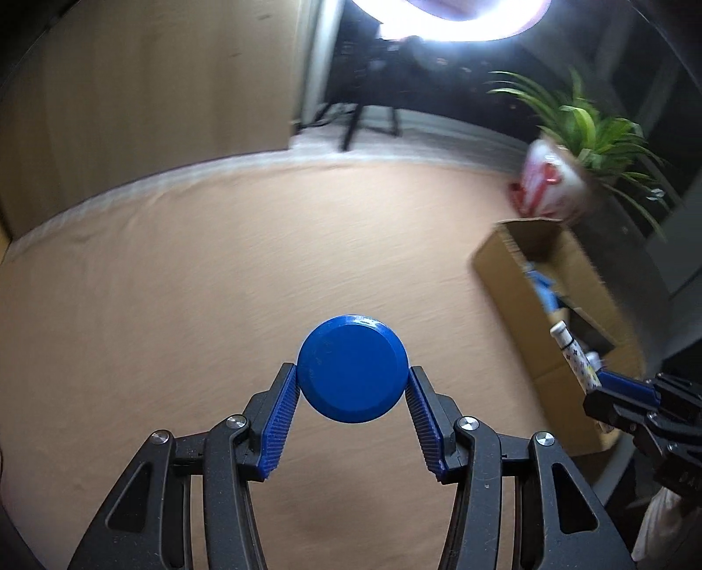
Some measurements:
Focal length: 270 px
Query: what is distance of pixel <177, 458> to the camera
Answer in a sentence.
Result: Measured from the camera, pixel <177, 458> is 2.4 inches away.
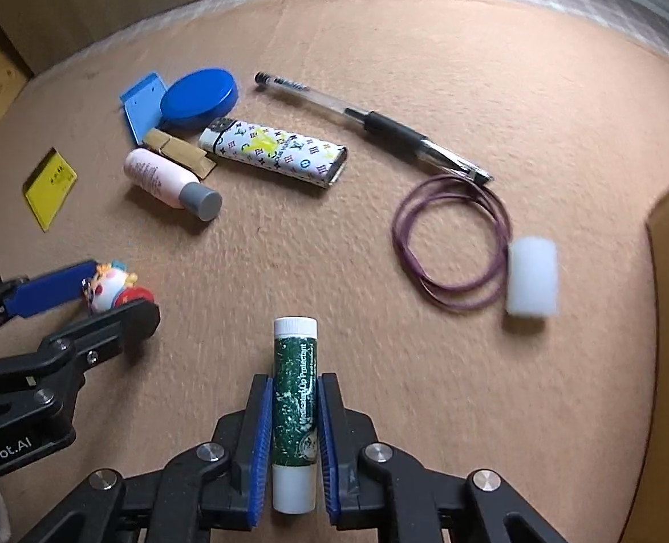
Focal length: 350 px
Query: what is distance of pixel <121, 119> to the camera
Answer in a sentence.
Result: Measured from the camera, pixel <121, 119> is 8.6 inches away.
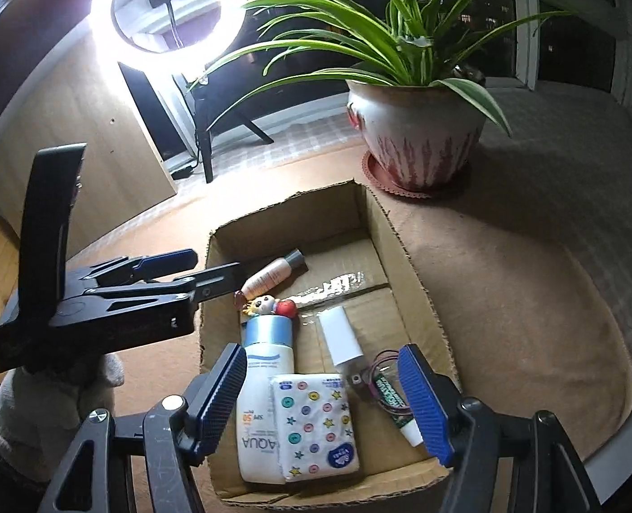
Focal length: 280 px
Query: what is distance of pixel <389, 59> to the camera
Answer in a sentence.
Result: Measured from the camera, pixel <389, 59> is 8.3 inches away.
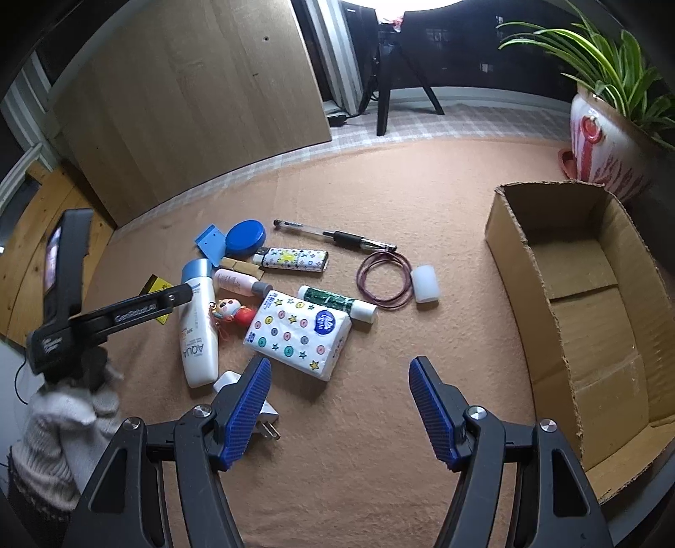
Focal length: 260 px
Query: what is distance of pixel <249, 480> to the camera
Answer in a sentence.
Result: Measured from the camera, pixel <249, 480> is 6.7 inches away.
